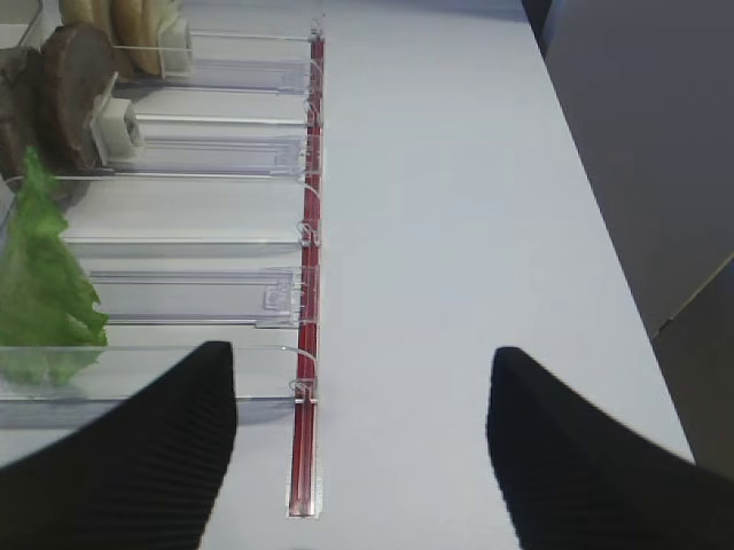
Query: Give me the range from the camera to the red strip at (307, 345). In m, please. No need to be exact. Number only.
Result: 0.32
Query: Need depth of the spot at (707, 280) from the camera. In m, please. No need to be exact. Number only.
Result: 0.90
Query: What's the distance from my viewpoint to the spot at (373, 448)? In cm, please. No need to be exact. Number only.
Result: 28
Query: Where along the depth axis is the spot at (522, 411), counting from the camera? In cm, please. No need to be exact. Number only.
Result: 10
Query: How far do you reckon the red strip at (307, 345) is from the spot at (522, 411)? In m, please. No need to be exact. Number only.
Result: 0.23
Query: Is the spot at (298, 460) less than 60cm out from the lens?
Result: yes
